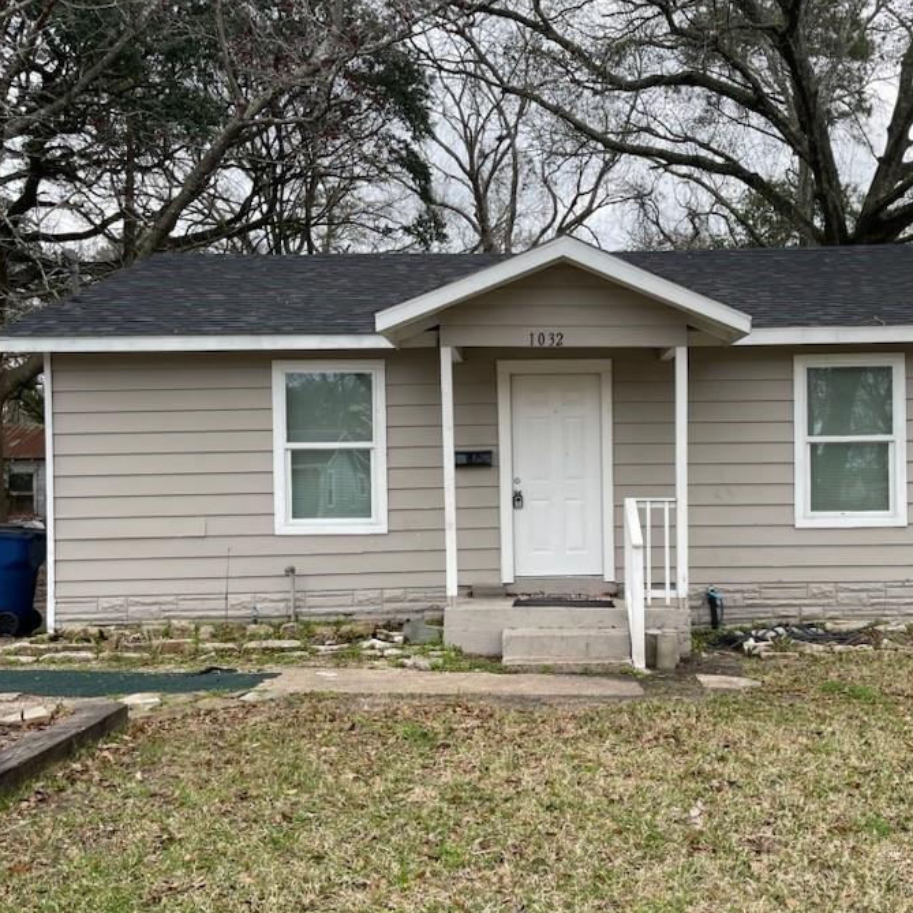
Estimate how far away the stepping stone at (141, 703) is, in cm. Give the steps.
Opposite edges: (121, 700), (160, 696)
Actual span ≈ 25.0 cm
Span in the image = √((160 − 121)² + (700 − 696)²) = 39 px
Focal length ≈ 990 px
Depth = focal length × actual span ÷ span in the image = 990 × 25.0 ÷ 39 = 634.6 cm
